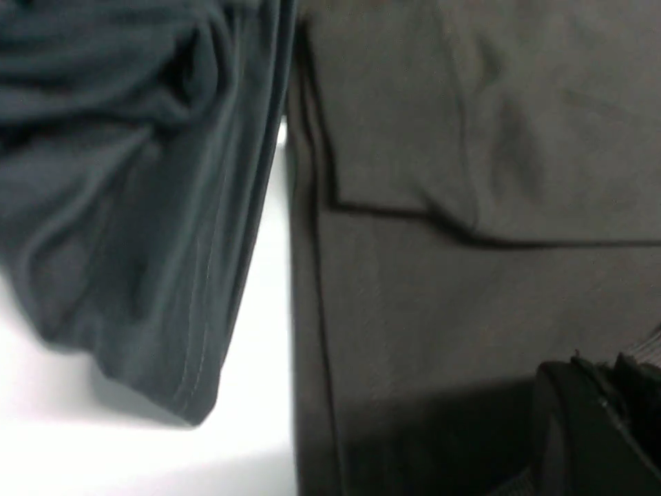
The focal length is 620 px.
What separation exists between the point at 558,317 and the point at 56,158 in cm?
17.2

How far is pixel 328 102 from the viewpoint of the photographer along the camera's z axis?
22.3 centimetres

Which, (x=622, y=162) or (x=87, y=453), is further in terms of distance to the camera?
(x=622, y=162)

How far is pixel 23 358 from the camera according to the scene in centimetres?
18.5

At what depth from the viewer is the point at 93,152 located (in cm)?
19.1

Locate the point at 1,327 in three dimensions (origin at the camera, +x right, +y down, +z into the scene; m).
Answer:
(-0.096, 0.023, 0.187)

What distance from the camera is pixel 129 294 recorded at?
0.568 feet

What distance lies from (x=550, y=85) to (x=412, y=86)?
61mm

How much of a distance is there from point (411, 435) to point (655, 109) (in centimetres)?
17.4

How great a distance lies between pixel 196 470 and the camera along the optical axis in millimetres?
184

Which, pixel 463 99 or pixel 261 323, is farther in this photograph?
pixel 463 99

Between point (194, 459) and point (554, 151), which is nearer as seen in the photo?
point (194, 459)

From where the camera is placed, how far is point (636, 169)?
245 mm

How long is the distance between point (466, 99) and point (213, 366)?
0.446 ft

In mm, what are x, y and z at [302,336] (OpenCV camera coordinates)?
(-9, 29, 201)

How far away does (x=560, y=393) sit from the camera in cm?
10.0

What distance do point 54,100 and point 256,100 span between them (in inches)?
2.39

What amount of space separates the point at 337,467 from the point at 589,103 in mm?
174

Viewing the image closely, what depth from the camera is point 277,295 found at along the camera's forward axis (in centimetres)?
20.5

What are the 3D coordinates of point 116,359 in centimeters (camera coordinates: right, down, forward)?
(-5.7, 3.0, 17.0)

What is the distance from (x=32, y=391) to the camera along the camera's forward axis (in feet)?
0.599
